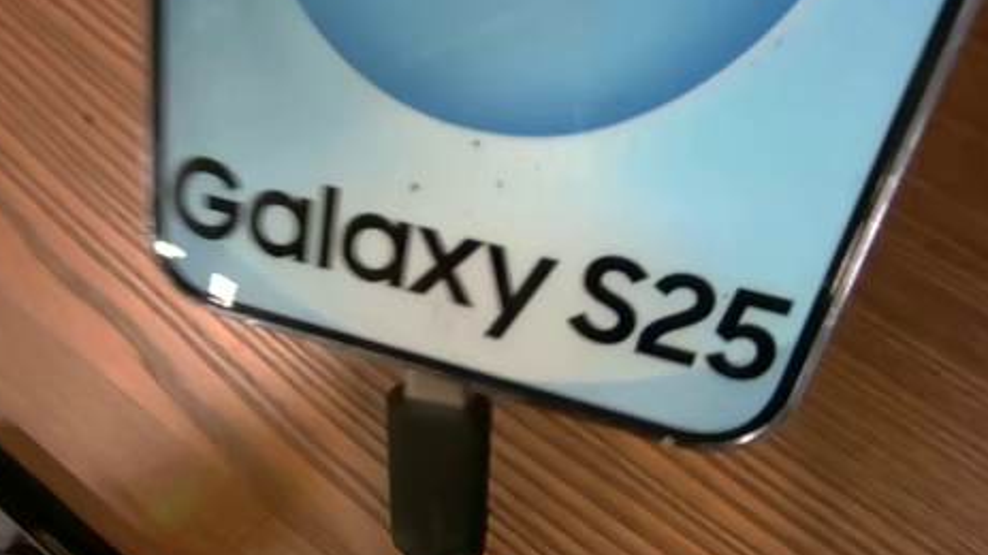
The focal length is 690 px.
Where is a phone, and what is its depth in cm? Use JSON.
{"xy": [523, 176], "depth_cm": 6.4}
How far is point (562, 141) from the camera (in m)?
0.062
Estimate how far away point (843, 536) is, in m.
0.201
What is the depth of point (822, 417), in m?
0.196
